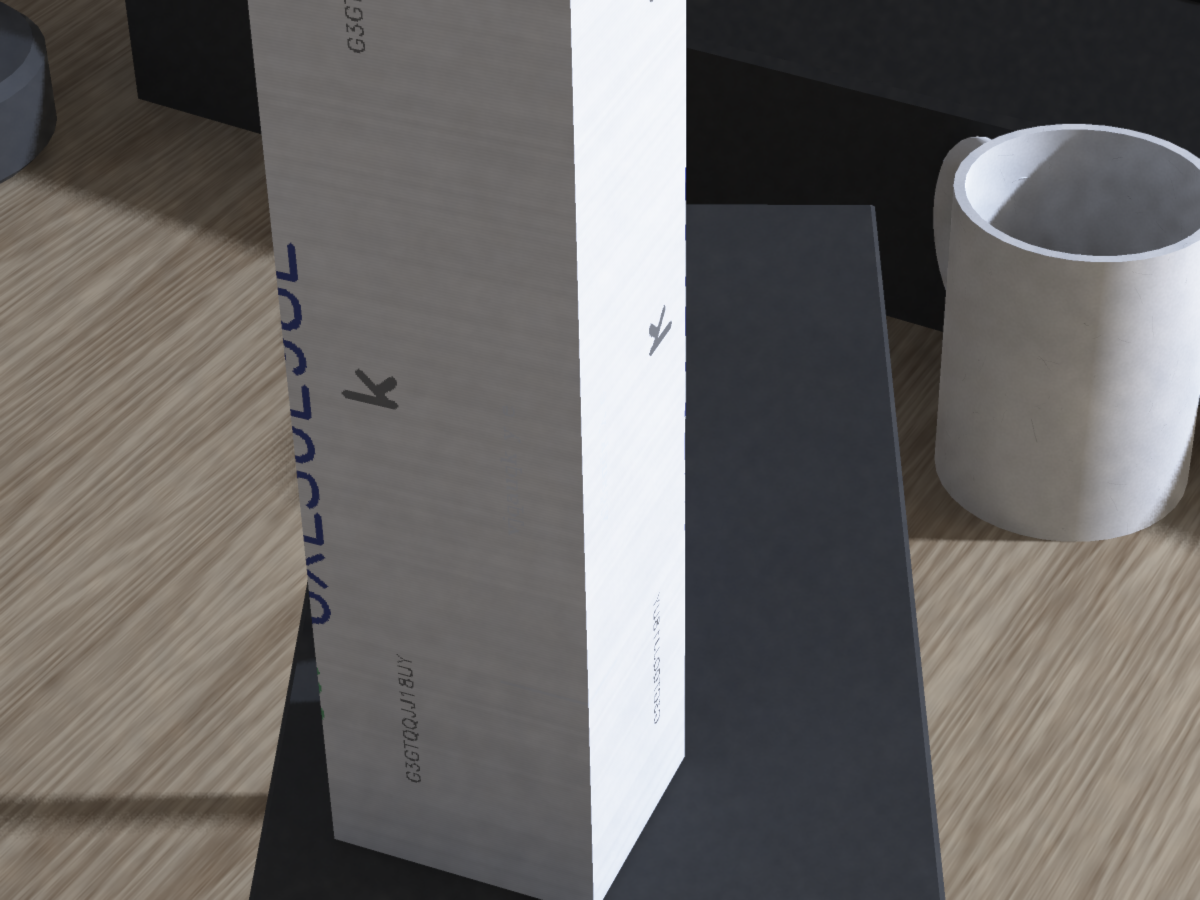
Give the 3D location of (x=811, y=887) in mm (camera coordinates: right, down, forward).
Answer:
(33, 69, 424)

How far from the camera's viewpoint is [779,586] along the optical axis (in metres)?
0.484

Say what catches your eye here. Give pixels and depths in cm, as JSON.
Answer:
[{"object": "mug", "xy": [1067, 332], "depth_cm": 70.4}]

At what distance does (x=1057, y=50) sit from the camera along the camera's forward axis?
38.07 inches

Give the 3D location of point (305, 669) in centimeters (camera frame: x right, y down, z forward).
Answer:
(-5.1, 3.8, 46.8)

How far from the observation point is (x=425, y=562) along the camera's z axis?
390 mm

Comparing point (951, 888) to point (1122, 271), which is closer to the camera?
point (951, 888)

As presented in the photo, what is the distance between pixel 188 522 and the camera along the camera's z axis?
0.757 meters

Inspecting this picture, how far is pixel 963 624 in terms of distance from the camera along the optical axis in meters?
0.716

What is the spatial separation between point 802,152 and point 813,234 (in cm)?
24.3

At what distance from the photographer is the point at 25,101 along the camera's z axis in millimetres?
902

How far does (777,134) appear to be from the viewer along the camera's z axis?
82.1 centimetres

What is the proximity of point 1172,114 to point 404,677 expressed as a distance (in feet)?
1.931

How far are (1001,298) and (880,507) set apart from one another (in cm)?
21.9

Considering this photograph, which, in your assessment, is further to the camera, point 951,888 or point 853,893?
point 951,888

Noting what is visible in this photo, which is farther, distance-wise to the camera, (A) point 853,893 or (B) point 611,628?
(A) point 853,893

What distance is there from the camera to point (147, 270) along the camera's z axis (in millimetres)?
864

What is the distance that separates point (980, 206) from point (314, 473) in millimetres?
392
